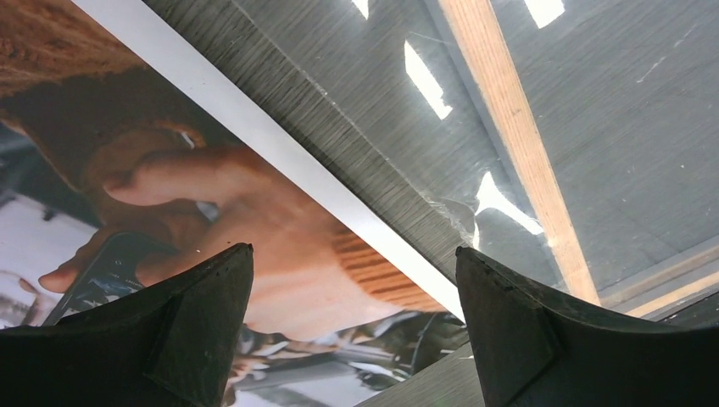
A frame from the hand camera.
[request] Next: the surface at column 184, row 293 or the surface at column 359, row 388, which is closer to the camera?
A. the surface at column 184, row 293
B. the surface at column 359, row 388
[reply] A.
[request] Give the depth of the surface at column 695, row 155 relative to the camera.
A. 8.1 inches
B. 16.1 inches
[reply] A.
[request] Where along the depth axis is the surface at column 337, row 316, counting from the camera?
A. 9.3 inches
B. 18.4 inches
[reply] A.
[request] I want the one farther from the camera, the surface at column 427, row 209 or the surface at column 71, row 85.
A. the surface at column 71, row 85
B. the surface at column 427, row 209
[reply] B.
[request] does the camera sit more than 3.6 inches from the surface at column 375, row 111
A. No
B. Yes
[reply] B.
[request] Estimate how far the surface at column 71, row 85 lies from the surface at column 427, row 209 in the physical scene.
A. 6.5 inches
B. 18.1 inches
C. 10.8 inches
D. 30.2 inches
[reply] A.
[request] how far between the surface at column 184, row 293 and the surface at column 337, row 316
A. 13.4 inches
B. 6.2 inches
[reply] B.
